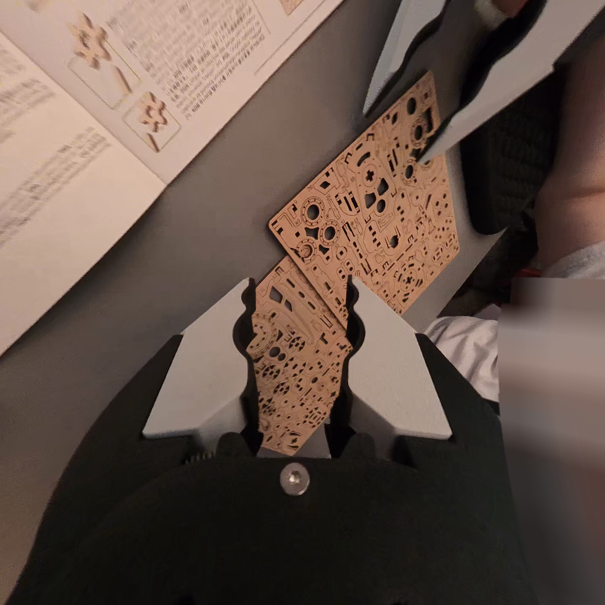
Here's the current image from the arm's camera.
**Question:** Which would the camera see as farther away: pixel (x=290, y=140) or the open instruction booklet near (x=82, y=137)?
**Answer:** pixel (x=290, y=140)

**Question:** camera to the grey table near (x=209, y=235) distance pls
Give it in millimetres. Roughly is fine. Digits only.
**Answer:** 154

**Question:** What's the depth to pixel (x=510, y=20), in millimetres? Roughly is fine. Digits only.
**Answer:** 194

**Question:** The open instruction booklet near (x=82, y=137) and the grey table near (x=209, y=235): distance, in millimetres? Roughly is fine. Digits only.
**Answer:** 66

**Question:** Are the camera and pixel (x=469, y=359) separated by more than 600 millimetres? True or false?
**Answer:** false

